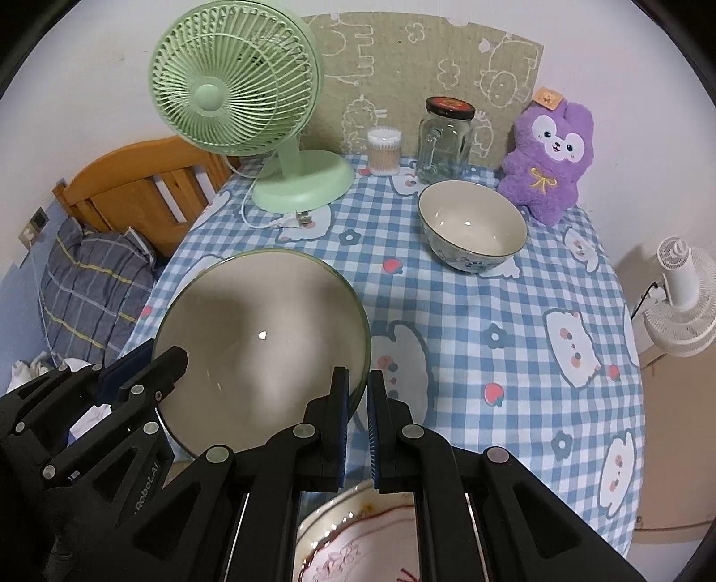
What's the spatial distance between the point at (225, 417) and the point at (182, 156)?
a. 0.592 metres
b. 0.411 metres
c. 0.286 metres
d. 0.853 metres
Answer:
a. 0.592 metres
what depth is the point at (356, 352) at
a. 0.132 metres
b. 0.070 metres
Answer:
a. 0.132 metres
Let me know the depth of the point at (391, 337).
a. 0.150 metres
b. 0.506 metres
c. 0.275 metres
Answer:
c. 0.275 metres
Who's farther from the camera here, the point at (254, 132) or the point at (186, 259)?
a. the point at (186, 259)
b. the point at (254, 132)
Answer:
a. the point at (186, 259)
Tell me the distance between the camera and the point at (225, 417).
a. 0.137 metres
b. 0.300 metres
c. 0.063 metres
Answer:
a. 0.137 metres
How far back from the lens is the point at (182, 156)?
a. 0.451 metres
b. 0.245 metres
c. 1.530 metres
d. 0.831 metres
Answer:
a. 0.451 metres
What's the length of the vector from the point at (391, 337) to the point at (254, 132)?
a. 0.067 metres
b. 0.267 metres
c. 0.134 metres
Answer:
b. 0.267 metres
